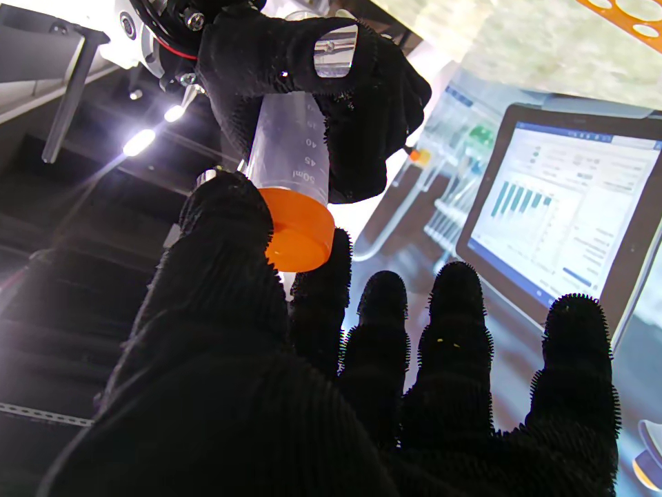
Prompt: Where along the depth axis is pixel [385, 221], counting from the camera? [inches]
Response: 41.5 inches.

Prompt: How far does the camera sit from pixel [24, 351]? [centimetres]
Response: It's about 277.7 centimetres away.

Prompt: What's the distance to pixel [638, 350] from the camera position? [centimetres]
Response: It's about 46.7 centimetres away.

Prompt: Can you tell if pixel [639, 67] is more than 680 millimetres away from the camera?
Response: No.

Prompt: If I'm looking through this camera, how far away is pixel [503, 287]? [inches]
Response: I'd estimate 26.4 inches.

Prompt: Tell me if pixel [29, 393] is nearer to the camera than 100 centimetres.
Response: No.

